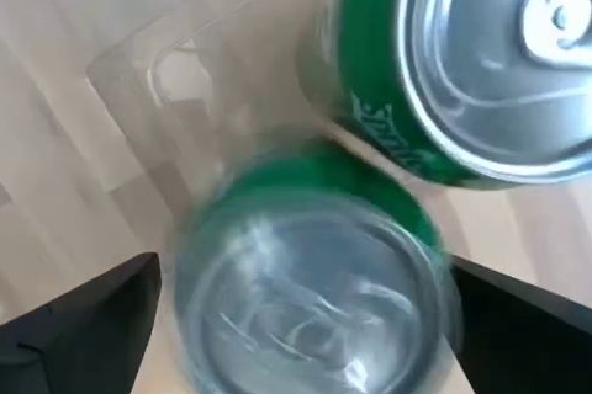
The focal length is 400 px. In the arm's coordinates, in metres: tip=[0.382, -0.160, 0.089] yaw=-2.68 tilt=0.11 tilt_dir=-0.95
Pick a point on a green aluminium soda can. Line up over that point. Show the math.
Green aluminium soda can: at (317, 301)
Spot straight below the gripper: (299, 268)
Gap right in the picture: about 0.002 m
Gap up in the picture: about 0.004 m
Picture right, in the arm's axes = (cos(yaw), sin(yaw)) = (cos(-2.68), sin(-2.68)) = (-0.895, -0.445)
Picture up, in the arm's axes = (-sin(yaw), cos(yaw)) = (0.445, -0.895)
Move = gap right * picture right + gap up * picture up = 0.002 * (-0.895, -0.445) + 0.004 * (0.445, -0.895) = (0.000, -0.004) m
Goal = tip + move = (0.382, -0.160) + (0.000, -0.004) = (0.382, -0.164) m
Length of the move = sqrt(0.000^2 + (-0.004)^2) = 0.004 m
Lined up to begin with (within 0.02 m)? 0.004 < 0.02, so yes
